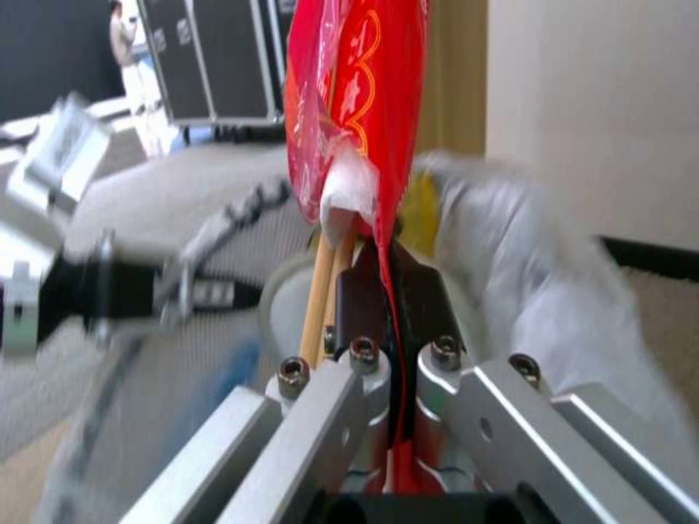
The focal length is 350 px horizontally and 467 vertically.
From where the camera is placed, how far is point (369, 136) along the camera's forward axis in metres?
0.142

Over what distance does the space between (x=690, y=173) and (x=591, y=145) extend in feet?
0.560

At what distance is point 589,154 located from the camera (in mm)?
771

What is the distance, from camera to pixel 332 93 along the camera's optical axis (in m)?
0.144

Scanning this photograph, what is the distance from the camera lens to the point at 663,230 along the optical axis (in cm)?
73.5

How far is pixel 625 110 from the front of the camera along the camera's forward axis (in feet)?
2.301

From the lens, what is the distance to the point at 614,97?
27.73 inches

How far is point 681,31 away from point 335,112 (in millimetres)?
786

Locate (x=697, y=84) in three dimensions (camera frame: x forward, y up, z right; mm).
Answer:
(621, 237, 621)

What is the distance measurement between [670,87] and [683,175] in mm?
137

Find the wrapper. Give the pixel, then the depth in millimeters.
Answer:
(357, 94), 142 millimeters

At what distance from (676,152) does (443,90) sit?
56.0cm

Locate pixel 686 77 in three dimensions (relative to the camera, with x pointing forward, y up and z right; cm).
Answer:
(62.5, 24.8, 60.7)

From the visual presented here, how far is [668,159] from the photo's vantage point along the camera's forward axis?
0.686 meters

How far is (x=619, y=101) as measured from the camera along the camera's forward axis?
70.2cm
